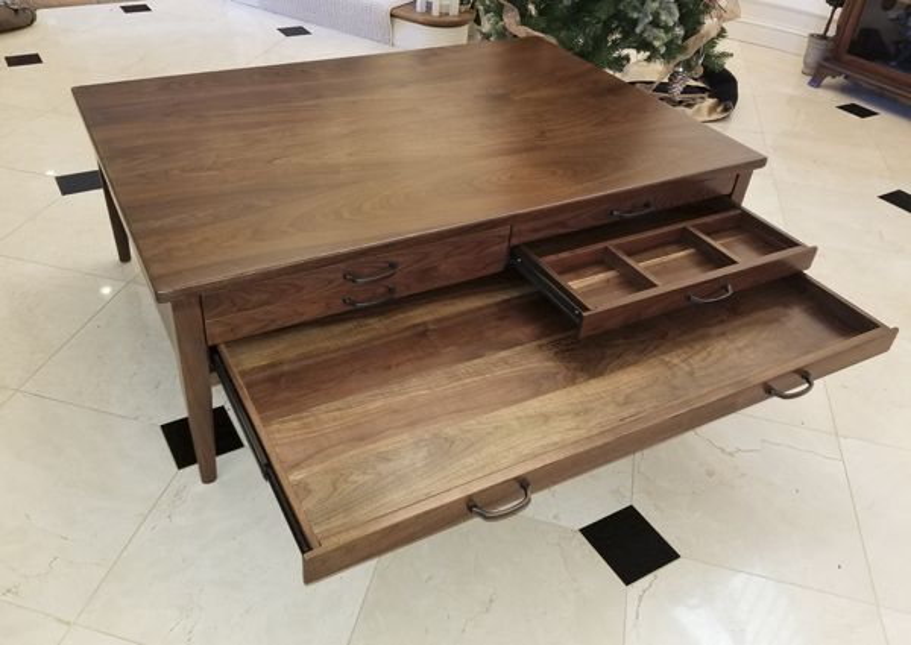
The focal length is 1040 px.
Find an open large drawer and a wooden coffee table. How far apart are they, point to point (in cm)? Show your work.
Open large drawer: pixel (503, 398), depth ~ 178.9 cm
Wooden coffee table: pixel (427, 287), depth ~ 194.8 cm
Offset across the image ~ 23.7 cm
Depth offset = 194.8 - 178.9 = 15.9 cm
Distance = sqrt(offset across the image**2 + depth offset**2) = sqrt(23.7**2 + 15.9**2) = 28.5 cm
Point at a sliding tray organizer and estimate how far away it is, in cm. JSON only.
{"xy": [661, 266], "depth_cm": 208.3}
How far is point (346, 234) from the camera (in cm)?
183.4
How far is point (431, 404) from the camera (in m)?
1.765
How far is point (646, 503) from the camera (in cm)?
209.4
